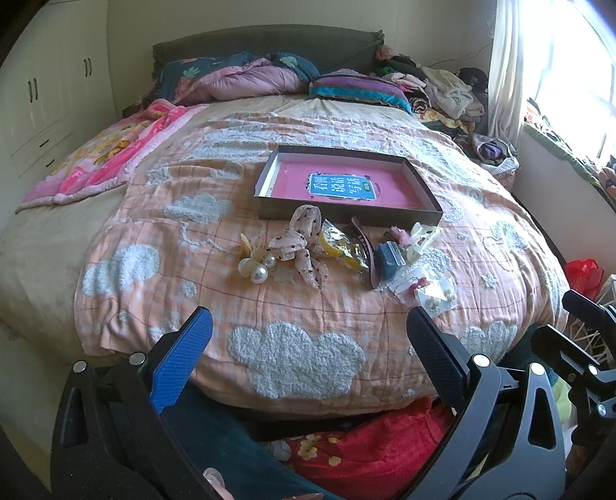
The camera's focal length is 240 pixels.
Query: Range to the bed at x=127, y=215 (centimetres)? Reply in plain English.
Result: The bed at x=127, y=215 lies at roughly 36.6 cm from the camera.
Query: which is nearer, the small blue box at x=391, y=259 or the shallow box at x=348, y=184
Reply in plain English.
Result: From the camera's viewpoint, the closer of the small blue box at x=391, y=259 and the shallow box at x=348, y=184 is the small blue box.
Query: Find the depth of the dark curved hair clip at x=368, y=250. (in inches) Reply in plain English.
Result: From where the picture was taken, the dark curved hair clip at x=368, y=250 is about 12.0 in away.
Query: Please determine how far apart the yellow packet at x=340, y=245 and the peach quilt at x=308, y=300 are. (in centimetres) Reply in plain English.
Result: A straight line from the yellow packet at x=340, y=245 to the peach quilt at x=308, y=300 would be 8.1 cm long.
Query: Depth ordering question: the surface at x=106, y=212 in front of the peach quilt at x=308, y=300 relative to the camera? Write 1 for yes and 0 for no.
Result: 0
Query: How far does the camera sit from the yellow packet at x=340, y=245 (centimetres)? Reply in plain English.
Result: The yellow packet at x=340, y=245 is at a depth of 30.3 cm.
